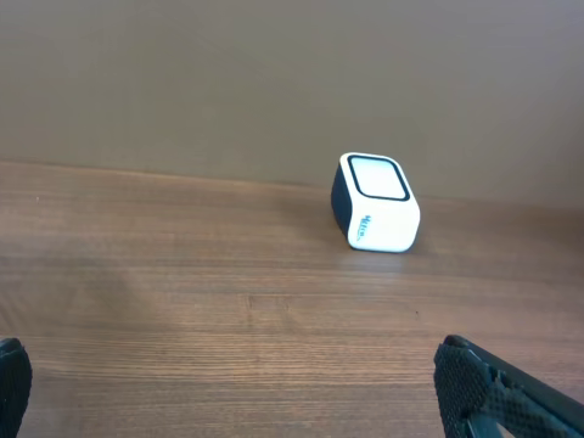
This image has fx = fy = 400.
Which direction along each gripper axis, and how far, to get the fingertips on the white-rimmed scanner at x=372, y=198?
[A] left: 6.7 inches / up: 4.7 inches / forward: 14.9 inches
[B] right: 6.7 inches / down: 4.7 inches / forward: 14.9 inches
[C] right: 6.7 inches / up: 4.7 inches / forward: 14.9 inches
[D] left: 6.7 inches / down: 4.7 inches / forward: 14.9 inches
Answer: B
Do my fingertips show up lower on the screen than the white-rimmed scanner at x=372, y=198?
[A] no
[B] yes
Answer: B
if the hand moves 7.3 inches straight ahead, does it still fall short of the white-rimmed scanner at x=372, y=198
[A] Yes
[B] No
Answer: A
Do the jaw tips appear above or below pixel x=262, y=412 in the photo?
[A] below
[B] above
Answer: B
